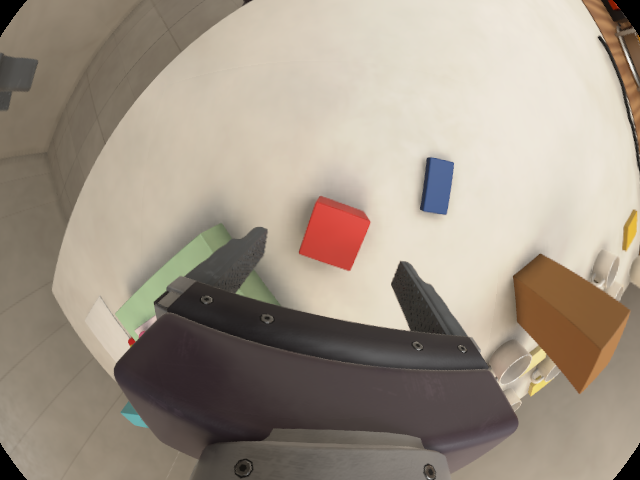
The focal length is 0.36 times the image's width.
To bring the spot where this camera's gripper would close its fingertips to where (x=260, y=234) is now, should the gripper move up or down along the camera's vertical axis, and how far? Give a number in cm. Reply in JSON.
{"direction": "up", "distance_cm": 1.9}

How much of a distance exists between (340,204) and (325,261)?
70mm

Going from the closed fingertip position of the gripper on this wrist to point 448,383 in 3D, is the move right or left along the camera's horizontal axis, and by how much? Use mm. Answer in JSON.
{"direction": "right", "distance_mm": 28}

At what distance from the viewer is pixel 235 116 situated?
257 millimetres

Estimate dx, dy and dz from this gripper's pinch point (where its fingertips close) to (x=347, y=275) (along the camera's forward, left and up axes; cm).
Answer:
(12.7, -2.8, -3.4)

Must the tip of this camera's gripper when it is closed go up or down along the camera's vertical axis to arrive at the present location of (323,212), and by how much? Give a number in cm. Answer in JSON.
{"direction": "up", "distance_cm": 4.2}

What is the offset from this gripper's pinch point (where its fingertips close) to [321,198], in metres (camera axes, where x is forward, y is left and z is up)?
(0.073, 0.008, 0.062)

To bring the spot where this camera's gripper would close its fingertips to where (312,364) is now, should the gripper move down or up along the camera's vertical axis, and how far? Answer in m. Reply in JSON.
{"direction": "down", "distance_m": 0.017}

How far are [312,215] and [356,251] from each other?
2.34 inches

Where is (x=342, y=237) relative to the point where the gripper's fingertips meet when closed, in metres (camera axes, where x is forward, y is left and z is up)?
(0.049, -0.013, 0.017)

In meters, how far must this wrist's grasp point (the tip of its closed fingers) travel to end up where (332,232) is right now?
0.05

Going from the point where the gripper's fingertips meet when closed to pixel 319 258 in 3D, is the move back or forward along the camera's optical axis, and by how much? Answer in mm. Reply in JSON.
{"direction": "forward", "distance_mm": 58}

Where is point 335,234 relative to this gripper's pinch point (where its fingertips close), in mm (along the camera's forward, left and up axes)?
(49, -6, 20)

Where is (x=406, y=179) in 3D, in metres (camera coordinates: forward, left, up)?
(0.269, -0.110, 0.077)

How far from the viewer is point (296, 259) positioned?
0.31 m

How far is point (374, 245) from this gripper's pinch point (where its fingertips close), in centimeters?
12.8

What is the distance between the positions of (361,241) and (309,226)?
0.06m

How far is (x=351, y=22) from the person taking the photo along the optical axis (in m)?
0.21

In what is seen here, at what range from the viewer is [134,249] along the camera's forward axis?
1.075 ft

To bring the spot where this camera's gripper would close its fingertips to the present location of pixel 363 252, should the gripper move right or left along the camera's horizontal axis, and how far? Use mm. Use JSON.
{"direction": "right", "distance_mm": 48}
